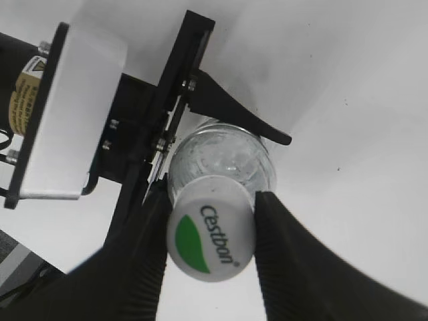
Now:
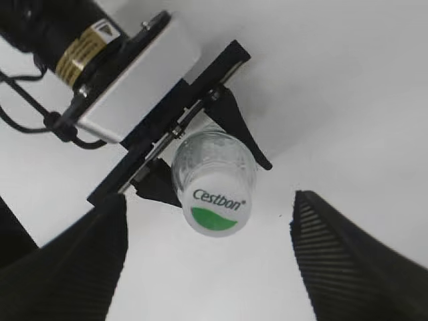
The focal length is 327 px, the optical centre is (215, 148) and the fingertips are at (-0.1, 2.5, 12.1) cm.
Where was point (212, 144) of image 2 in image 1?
[202, 147]
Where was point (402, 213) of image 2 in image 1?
out of view
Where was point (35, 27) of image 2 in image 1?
out of view
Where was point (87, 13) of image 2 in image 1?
[17, 57]
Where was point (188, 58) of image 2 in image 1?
[112, 65]
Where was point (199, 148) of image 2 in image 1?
[187, 159]
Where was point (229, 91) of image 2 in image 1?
[204, 73]
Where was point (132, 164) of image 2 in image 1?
[131, 195]
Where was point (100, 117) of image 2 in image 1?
[40, 180]
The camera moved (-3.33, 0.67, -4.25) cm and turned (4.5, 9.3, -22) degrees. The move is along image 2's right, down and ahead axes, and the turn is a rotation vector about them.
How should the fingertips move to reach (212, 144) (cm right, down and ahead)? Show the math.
Match in image 1: (202, 147)
Lens distortion: small
Corrected for the turn = (202, 147) rotated by (-4.5, -9.3, 22) degrees = (146, 157)
Parallax in x = 146 - 212 = -66 px
Pixels from centre = 146 - 215 = -69 px
Depth = (focal length * move right - pixels from centre * move ahead) / parallax = (327 * (-3.33) - (-69) * (-4.25)) / (-66) = (-1088.91 - 293.25) / (-66) = -1382.16 / (-66) = 20.9 cm
Right of the camera = (x - centre x) * depth / focal length = (212 - 215) * 20.9 / 327 = -0.2 cm
Down from the camera = (y - centre y) * depth / focal length = (144 - 148) * 20.9 / 327 = -0.3 cm
From the fingertips = (right, down, depth) - fingertips = (-0.2, -0.3, 20.9) - (-0.1, 2.5, 12.1) = (-0.1, -2.8, 8.8) cm
Would the fingertips close on that exact spot? no
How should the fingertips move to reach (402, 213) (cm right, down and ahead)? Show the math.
Match in image 1: out of view, so can't triangulate
Depth ~ 30.9 cm
Right of the camera ~ 17.5 cm
Down from the camera ~ 6.1 cm
From the fingertips = (right, down, depth) - fingertips = (17.5, 6.1, 30.9) - (-0.1, 2.5, 12.1) = (17.6, 3.6, 18.8) cm
Would the fingertips close on that exact spot? no
